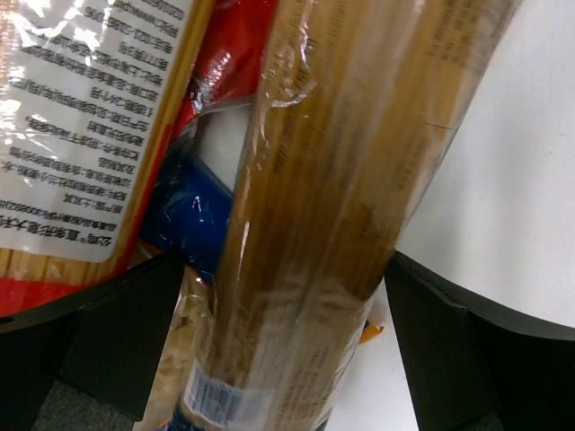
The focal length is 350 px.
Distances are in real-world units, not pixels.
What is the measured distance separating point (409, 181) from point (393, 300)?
1.95 inches

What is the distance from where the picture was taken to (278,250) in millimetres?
117

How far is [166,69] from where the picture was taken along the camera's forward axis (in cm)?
9.8

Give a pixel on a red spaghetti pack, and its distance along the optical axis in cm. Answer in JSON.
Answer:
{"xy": [91, 108], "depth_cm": 9.0}

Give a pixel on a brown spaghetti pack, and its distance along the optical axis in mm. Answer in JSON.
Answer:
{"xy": [332, 180], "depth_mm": 109}

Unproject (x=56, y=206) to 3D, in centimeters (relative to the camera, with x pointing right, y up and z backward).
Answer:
(-6.3, 0.2, -9.2)

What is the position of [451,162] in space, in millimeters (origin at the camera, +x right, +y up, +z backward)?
(66, 22, -148)

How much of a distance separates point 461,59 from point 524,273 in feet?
0.401

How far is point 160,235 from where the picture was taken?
13.4 centimetres

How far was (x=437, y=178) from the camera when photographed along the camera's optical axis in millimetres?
152

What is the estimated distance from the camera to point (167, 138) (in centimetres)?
10.6

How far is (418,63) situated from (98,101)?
86 millimetres

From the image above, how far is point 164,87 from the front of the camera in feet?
0.325

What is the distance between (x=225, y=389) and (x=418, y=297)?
8.5 centimetres

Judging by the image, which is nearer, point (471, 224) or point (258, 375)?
point (258, 375)

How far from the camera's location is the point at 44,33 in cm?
8.2

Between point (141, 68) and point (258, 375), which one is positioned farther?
point (258, 375)

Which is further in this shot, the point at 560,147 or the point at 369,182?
the point at 560,147

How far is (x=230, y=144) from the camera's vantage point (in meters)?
0.151
